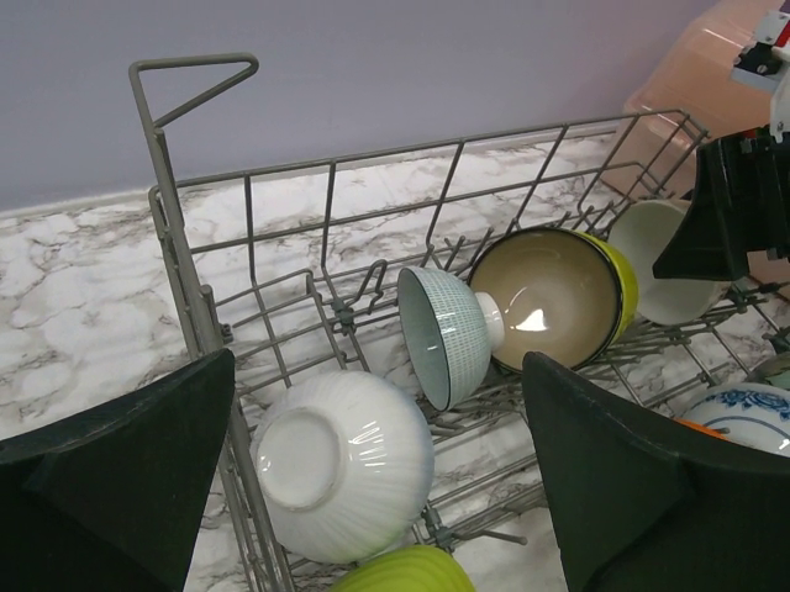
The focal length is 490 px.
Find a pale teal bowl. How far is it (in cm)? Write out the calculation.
Pixel: (451, 323)
Endpoints: (438, 270), (470, 396)
Apparent size = √((470 − 438)² + (396 − 270)²) = 130 px
True size ≈ 9.3 cm
Depth = focal length × true size / apparent size = 490 × 9.3 / 130 = 35.1 cm
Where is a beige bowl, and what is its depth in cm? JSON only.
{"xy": [552, 284], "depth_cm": 41.6}
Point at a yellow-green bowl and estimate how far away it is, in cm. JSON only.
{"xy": [421, 567], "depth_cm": 26.6}
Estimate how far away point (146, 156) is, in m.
0.49
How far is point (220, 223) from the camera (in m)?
0.51
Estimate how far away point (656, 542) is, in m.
0.07
